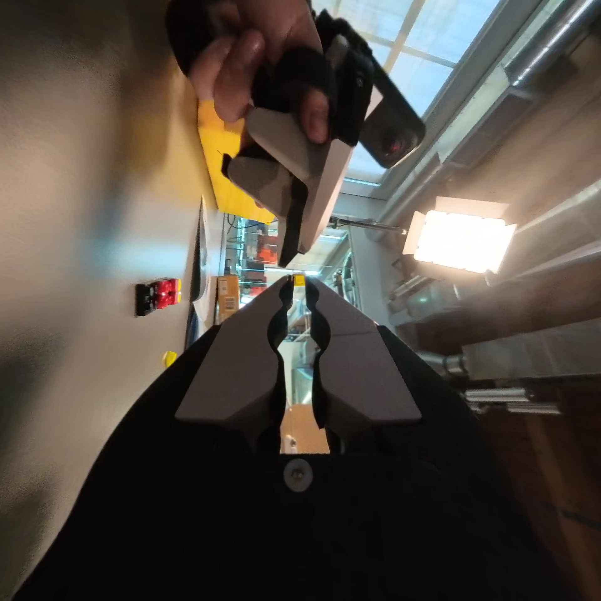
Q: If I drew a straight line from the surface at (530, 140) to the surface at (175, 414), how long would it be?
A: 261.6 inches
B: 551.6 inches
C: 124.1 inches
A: C: 124.1 inches
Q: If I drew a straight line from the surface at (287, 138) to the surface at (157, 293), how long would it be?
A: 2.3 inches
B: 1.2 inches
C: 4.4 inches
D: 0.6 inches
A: C: 4.4 inches
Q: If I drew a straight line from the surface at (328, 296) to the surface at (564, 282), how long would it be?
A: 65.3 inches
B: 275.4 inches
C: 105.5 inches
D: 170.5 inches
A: C: 105.5 inches
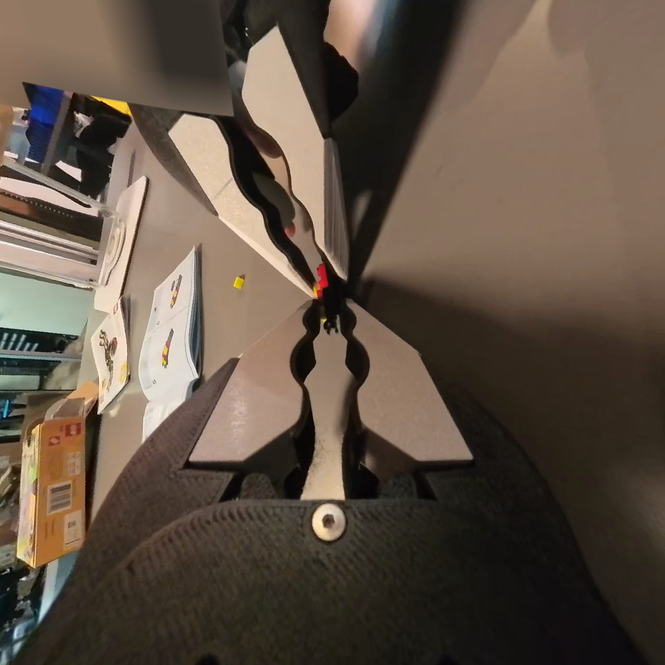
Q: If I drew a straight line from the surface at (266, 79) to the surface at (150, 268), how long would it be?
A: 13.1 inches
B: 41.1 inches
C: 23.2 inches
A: A: 13.1 inches
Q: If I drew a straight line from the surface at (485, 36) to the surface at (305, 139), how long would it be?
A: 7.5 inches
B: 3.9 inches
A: B: 3.9 inches
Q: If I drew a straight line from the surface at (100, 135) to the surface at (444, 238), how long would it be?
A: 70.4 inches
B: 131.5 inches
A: B: 131.5 inches
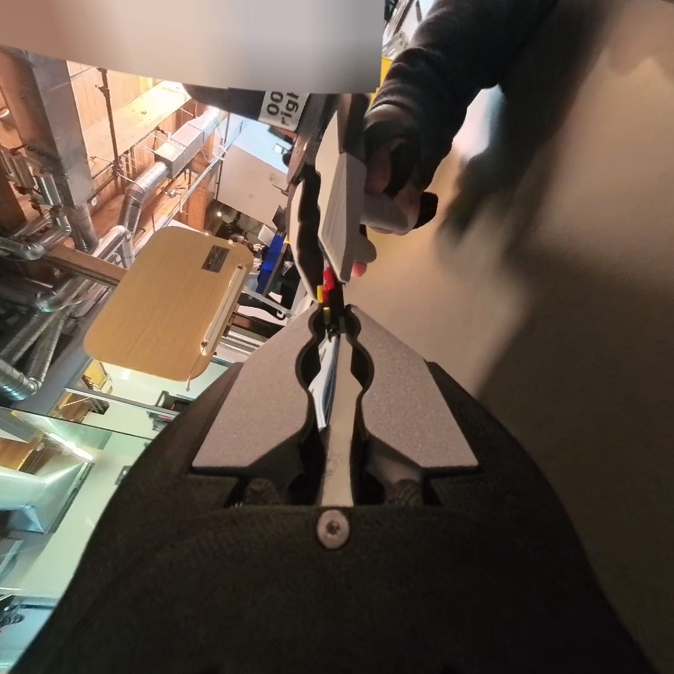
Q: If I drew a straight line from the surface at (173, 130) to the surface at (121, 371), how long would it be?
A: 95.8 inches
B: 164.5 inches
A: B: 164.5 inches
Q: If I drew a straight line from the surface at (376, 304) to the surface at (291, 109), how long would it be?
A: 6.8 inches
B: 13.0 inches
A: A: 6.8 inches
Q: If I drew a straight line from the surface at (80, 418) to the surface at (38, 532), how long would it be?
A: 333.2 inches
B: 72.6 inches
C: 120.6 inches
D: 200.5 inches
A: B: 72.6 inches
